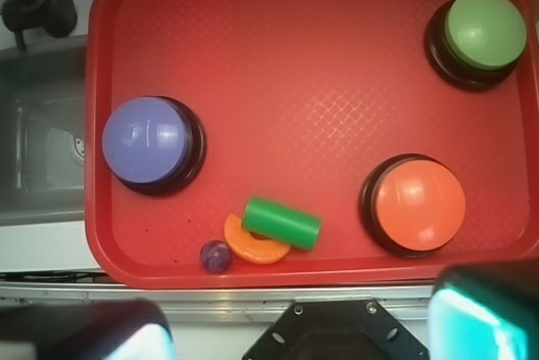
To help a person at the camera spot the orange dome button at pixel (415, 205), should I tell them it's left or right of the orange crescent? right
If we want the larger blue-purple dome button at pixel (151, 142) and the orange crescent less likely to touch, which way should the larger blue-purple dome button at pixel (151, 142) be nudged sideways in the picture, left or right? left
